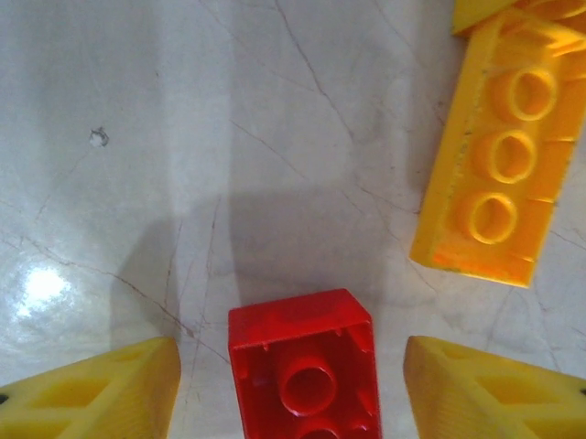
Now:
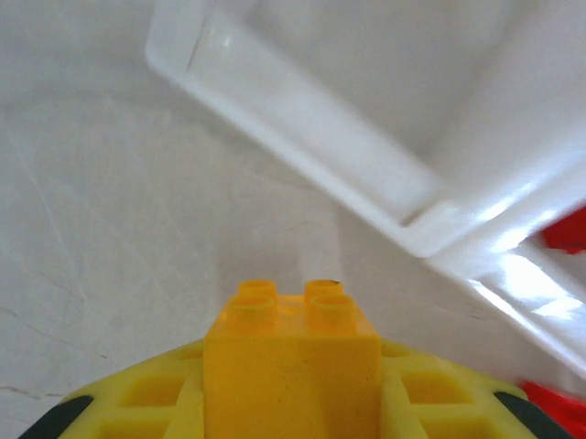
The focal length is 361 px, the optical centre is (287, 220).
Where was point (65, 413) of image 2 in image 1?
on the gripper
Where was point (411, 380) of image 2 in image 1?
on the gripper
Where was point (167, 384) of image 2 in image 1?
on the gripper
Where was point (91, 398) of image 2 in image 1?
on the gripper
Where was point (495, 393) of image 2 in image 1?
on the gripper
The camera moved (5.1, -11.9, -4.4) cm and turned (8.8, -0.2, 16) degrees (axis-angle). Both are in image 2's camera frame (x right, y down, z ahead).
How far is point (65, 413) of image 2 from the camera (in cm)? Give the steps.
Same point in image 1: it moves with the camera, so can't triangulate
Depth by eye ~ 5.7 cm
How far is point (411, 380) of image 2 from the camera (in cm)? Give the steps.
Same point in image 1: it moves with the camera, so can't triangulate
Depth by eye ~ 6.7 cm
